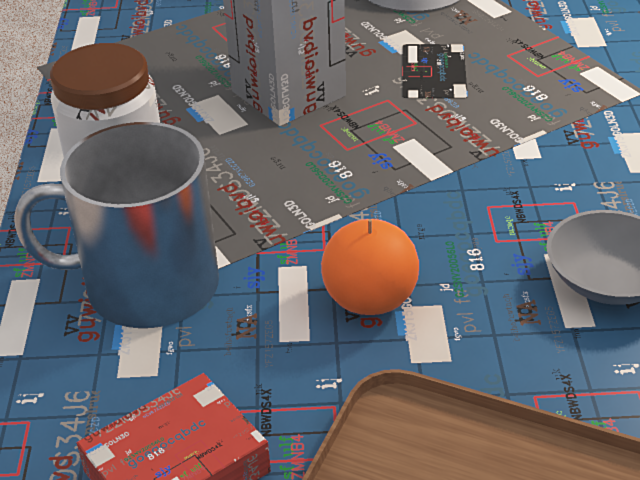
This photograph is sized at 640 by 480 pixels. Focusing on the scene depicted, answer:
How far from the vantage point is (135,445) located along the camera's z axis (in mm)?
617

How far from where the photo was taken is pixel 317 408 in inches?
26.39

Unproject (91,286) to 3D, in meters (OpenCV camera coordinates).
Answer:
(-0.149, 0.030, 0.724)

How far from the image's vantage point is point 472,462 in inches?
24.88

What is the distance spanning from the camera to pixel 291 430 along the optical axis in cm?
65.8

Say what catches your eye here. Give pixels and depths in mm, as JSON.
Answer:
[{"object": "bowl", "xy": [598, 255], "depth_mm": 762}, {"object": "box", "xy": [178, 440], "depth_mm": 619}]

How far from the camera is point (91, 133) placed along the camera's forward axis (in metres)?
0.739

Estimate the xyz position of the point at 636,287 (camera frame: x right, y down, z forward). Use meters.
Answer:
(0.210, 0.031, 0.736)

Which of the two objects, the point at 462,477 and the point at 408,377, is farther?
the point at 408,377

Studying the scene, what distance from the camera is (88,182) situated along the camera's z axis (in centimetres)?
73.2

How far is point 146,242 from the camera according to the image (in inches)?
26.77

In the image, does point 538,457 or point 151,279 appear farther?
point 151,279

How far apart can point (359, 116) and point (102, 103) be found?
0.250 m

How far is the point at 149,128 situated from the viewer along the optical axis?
28.68 inches

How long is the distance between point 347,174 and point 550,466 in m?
0.302

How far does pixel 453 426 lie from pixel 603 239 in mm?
196

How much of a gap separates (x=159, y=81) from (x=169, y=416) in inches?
15.92

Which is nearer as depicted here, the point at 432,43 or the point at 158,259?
the point at 158,259
